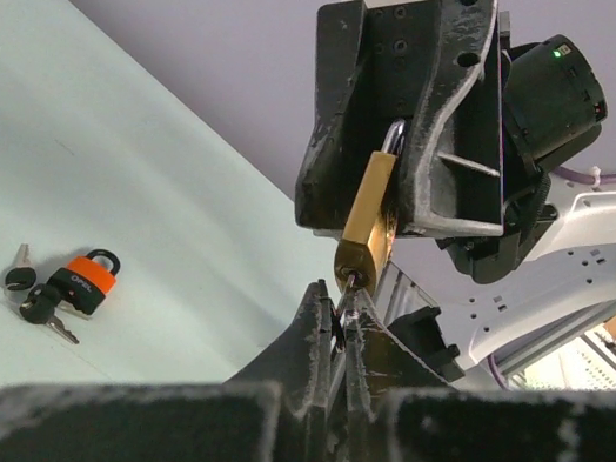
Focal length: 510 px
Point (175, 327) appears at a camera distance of fifty-one centimetres.
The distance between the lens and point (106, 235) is fifty-four centimetres.
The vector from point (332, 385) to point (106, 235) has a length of fifty centimetres.
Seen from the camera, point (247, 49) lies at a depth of seventy-eight centimetres.
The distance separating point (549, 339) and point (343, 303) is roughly eighty centimetres.
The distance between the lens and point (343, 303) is twelve centimetres.
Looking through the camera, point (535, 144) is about twenty-six centimetres away.
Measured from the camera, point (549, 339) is eighty centimetres away.
